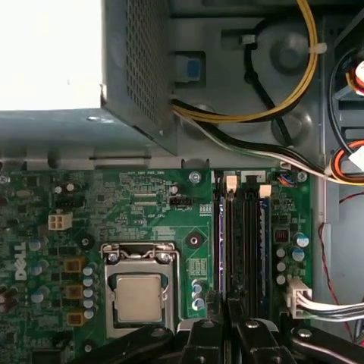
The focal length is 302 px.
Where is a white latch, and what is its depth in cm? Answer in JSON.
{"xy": [229, 181], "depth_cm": 18.9}
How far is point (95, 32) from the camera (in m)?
0.06
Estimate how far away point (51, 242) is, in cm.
20.7
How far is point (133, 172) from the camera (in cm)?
20.7
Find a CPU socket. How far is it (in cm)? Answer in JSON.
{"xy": [139, 296], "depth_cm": 20.2}
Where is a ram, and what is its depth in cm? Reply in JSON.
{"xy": [221, 243], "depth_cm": 19.8}
